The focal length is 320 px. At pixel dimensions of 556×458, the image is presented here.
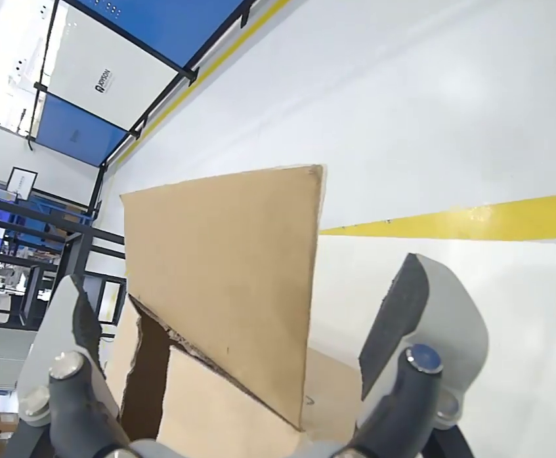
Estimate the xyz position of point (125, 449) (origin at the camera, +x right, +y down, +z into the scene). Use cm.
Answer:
(-3.0, 4.3, 5.8)

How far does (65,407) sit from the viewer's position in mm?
64

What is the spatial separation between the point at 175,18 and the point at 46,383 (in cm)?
264.2

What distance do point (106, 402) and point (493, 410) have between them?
0.25m

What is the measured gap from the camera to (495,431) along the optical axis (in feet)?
0.70

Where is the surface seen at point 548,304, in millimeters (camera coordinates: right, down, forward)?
(179, 50, 214)

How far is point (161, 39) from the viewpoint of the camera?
231.7cm

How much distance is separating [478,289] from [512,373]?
0.198ft

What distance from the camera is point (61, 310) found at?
0.294ft

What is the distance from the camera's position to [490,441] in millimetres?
214

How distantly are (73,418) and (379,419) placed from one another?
65 mm

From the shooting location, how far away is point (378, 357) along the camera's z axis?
0.280ft

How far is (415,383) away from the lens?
0.07 metres

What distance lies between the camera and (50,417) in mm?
64

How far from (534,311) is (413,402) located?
0.686 ft

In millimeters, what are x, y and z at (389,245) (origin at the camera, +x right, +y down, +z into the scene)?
(105, 18, 309)

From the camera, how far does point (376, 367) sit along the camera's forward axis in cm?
8.4
